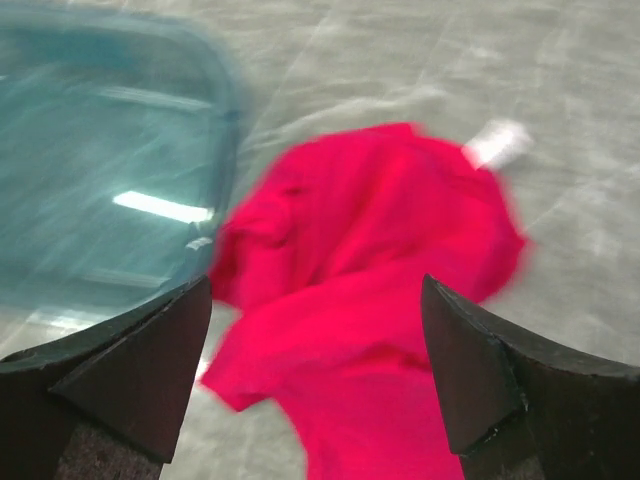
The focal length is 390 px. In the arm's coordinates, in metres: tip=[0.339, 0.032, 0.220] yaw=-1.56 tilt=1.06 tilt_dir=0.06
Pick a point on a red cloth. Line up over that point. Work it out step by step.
Red cloth: pixel (361, 212)
Going straight down, the gripper lands at: (338, 298)
Error right in the picture ≈ 0.017 m
Error up in the picture ≈ 0.066 m
Picture right, in the arm's axes = (cos(yaw), sin(yaw)) = (cos(-1.56), sin(-1.56)) = (0.011, -1.000)
Picture up, in the arm's axes = (-sin(yaw), cos(yaw)) = (1.000, 0.011)
Move = error right * picture right + error up * picture up = 0.017 * (0.011, -1.000) + 0.066 * (1.000, 0.011) = (0.066, -0.016) m
New position = tip + move = (0.339, 0.032) + (0.066, -0.016) = (0.405, 0.016) m
Distance to move = sqrt(0.066^2 + (-0.016)^2) = 0.068 m
Lined up before the move (within 0.02 m)? 0.068 >= 0.02, so no
